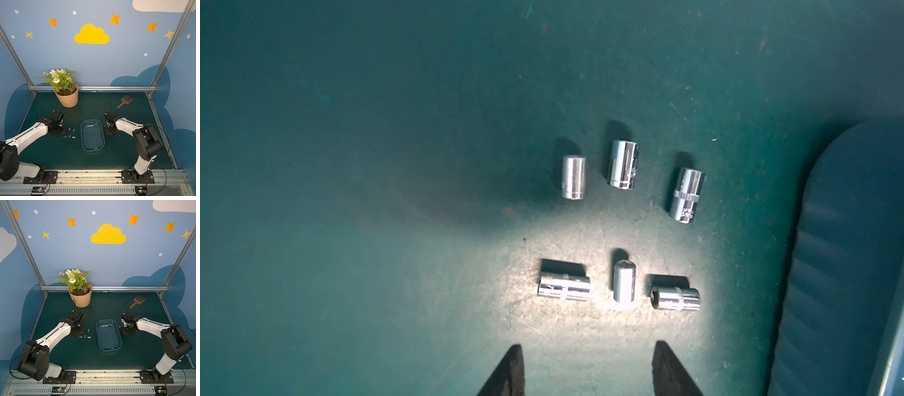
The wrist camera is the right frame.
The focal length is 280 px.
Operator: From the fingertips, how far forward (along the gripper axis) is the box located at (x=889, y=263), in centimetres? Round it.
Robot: 2 centimetres forward.
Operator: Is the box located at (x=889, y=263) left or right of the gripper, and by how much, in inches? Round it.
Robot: About 4 inches to the right.
